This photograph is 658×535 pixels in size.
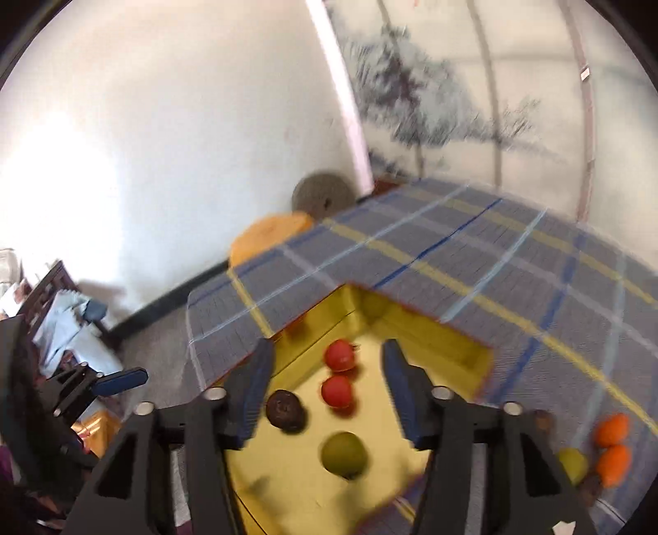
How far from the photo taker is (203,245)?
1496 millimetres

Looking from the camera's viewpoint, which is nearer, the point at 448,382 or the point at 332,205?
the point at 448,382

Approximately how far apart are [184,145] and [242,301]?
1325 millimetres

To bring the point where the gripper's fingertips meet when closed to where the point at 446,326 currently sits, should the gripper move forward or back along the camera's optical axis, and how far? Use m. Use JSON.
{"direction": "forward", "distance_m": 0.062}

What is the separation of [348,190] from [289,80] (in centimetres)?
87.8

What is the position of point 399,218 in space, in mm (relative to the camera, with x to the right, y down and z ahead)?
(138, -118, 458)

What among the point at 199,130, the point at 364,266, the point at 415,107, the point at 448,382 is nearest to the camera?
the point at 448,382

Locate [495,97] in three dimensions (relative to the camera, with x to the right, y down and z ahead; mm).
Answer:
(687, -748, 655)

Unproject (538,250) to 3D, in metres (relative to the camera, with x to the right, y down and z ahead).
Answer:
(0.330, -0.047, 0.291)

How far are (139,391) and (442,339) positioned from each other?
5.236 ft

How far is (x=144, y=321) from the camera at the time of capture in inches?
58.46

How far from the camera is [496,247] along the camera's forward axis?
1.059ft

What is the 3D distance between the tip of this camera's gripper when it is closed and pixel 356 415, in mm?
109

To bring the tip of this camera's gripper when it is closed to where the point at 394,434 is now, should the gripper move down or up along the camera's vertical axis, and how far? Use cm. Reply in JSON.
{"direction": "down", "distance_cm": 9.0}

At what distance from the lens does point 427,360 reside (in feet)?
0.721

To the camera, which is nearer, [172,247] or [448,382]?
[448,382]

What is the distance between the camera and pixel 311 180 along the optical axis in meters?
1.559

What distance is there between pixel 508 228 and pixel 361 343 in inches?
13.00

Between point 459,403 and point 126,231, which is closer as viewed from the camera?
point 459,403

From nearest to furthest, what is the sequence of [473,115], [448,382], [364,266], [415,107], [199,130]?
1. [448,382]
2. [364,266]
3. [473,115]
4. [415,107]
5. [199,130]

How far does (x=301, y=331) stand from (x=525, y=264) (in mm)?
319

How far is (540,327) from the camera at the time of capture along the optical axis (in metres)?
0.201

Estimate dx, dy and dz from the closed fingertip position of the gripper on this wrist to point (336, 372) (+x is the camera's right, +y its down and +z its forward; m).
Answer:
(0.008, 0.054, 0.109)

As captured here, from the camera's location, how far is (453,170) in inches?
43.01

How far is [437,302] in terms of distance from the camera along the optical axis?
0.909ft

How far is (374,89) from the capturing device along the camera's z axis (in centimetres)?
117.7

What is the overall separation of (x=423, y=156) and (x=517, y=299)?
4.078 ft
